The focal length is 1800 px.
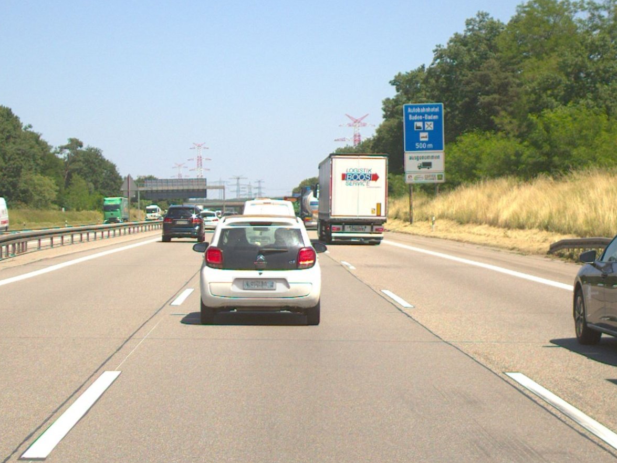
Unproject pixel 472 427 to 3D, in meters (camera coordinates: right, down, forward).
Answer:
(1.18, 1.41, 13.02)

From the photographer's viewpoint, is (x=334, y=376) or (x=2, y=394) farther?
(x=334, y=376)

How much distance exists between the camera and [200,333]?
21.9 metres

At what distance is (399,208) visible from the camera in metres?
79.2

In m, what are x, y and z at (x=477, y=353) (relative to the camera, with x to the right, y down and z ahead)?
(1.83, 1.31, 19.61)

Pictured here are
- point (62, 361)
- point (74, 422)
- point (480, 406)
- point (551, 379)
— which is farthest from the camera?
point (62, 361)

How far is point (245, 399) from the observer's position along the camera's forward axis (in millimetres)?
14641

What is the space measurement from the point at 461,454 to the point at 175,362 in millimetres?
7041

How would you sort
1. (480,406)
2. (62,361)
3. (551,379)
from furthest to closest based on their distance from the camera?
(62,361) → (551,379) → (480,406)

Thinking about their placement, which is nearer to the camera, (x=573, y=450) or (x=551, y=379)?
(x=573, y=450)

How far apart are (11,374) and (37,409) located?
273 cm

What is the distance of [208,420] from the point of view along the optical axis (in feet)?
43.1

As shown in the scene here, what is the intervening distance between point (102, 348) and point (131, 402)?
5420mm

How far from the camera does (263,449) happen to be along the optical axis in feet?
38.1

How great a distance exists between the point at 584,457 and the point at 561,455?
0.16m

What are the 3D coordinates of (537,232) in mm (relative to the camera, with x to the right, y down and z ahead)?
(10006, 34, 78855)

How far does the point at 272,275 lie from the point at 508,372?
5570 millimetres

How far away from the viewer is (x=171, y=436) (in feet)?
39.8

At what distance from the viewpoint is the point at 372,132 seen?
79.0 meters

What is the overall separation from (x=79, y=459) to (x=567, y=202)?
68073 millimetres

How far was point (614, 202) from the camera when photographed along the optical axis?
69237mm

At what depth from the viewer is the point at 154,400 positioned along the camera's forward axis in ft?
47.3

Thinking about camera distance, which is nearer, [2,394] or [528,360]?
[2,394]
